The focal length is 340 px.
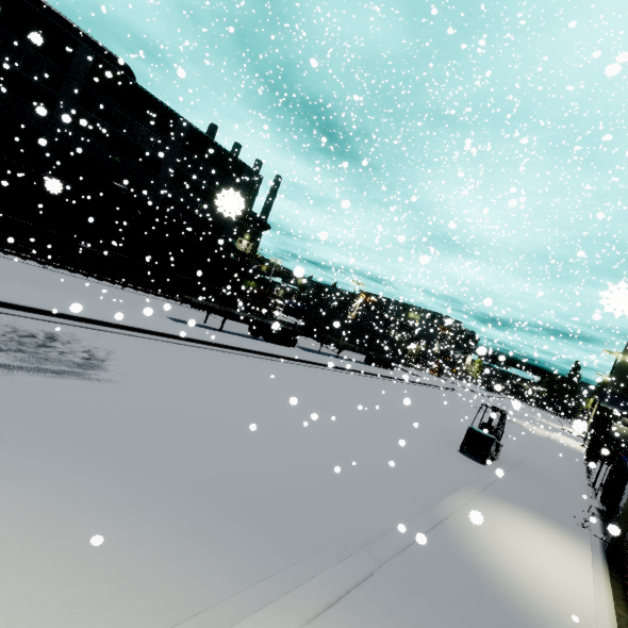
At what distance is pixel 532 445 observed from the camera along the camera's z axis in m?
22.2

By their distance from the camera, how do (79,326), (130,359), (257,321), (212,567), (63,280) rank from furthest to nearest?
(257,321) > (63,280) > (79,326) > (130,359) > (212,567)

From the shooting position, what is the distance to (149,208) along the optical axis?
2892cm

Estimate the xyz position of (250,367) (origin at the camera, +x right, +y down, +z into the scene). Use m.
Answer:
(-2.79, 2.37, 14.92)

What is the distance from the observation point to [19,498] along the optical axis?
3986 mm

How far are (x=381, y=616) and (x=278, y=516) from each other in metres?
2.06

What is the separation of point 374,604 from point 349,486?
339 centimetres

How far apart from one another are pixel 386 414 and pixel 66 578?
46.8 feet

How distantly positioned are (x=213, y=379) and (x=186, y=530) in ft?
23.0

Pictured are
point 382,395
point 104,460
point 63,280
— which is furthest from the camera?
point 382,395

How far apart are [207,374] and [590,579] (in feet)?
35.5

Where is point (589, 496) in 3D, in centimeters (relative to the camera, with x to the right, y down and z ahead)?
(1189, 791, 1501)

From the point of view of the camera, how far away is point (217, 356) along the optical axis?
14715 millimetres

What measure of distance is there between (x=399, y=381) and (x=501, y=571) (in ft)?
85.1

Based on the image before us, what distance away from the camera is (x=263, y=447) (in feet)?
25.6

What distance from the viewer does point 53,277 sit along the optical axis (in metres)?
17.7

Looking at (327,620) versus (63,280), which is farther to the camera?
(63,280)

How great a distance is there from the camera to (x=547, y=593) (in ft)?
19.4

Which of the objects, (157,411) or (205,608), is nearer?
(205,608)

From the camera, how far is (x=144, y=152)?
94.5 ft

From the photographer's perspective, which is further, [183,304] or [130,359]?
[183,304]

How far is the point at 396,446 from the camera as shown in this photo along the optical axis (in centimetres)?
1180

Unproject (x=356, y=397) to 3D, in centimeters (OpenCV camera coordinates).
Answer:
(211, 423, 1729)
